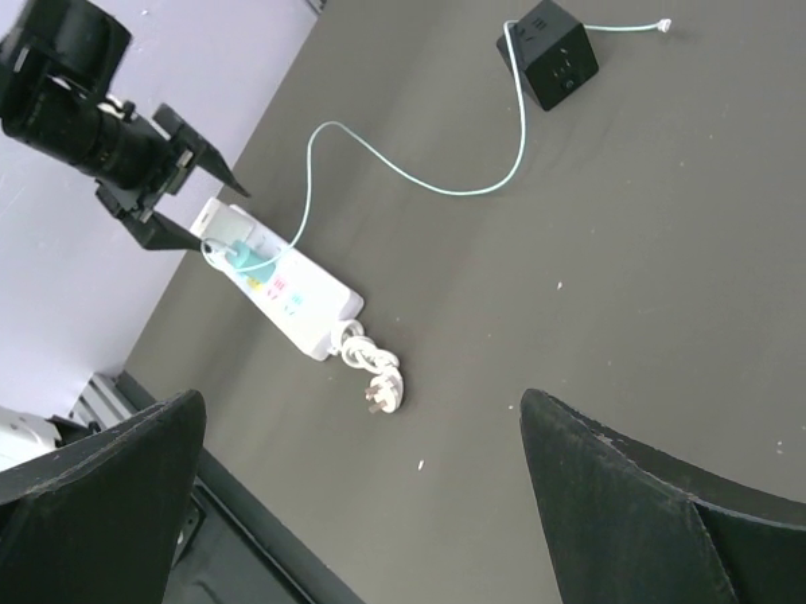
**Are my finger tips less than 20 centimetres off from the power strip at pixel (304, 302)?
[A] No [B] Yes**
A

**In a straight line, how far is the small black cube adapter from the fingertips?
[A] 43.6 centimetres [B] 89.1 centimetres**
A

